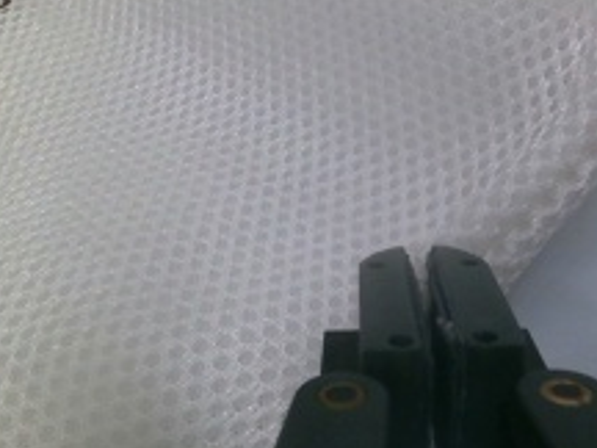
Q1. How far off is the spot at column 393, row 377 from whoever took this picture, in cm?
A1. It's about 7.3 centimeters away.

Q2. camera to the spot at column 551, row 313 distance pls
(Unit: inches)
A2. Close to 4.4 inches.

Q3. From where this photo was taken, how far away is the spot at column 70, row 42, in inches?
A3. It's 7.1 inches away.

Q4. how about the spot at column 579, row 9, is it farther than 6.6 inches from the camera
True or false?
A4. False

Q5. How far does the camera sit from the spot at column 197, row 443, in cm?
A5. Looks like 9.4 centimeters.

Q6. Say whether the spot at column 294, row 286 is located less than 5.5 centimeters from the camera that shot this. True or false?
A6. False

